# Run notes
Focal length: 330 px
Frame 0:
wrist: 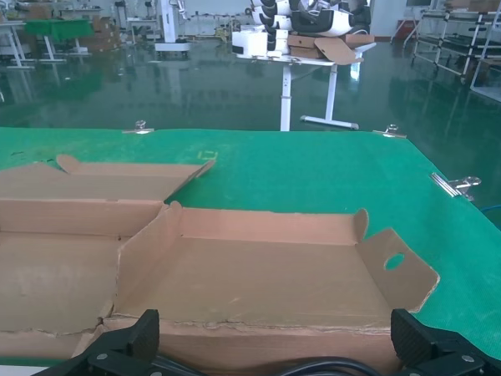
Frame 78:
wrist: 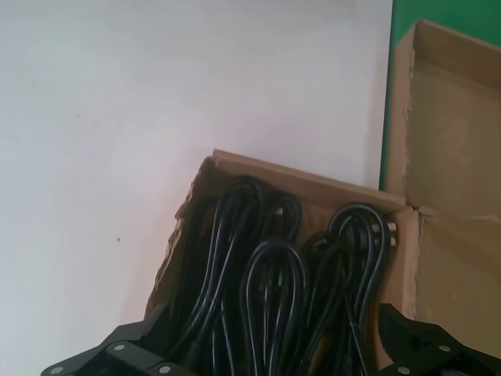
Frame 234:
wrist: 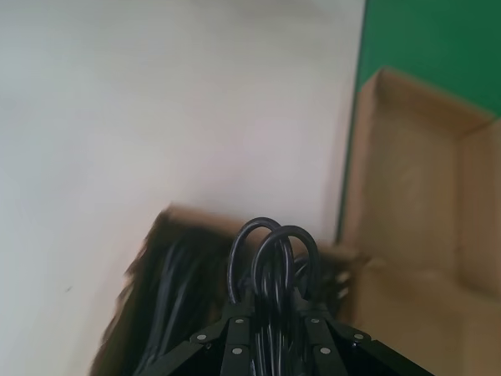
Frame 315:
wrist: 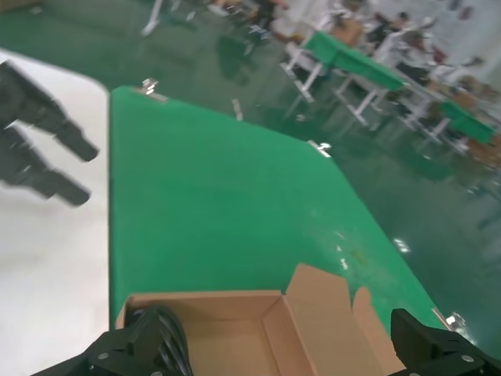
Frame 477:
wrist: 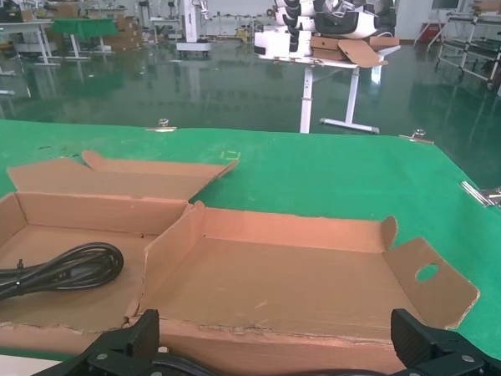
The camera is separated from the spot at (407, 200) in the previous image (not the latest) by 291.4 centimeters.
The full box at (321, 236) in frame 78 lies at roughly 28.6 centimeters from the camera.
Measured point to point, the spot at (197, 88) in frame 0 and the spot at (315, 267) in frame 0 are 360.3 centimeters apart.
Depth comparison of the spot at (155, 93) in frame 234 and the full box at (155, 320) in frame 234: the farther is the spot at (155, 93) in frame 234.
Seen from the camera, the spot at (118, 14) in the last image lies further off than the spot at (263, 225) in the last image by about 459.4 centimeters.
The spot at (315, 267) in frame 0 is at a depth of 35.4 centimeters.
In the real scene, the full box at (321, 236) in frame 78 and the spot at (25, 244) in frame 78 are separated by 24.1 centimeters, point to point.
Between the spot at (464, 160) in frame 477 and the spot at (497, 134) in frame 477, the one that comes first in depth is the spot at (464, 160) in frame 477.
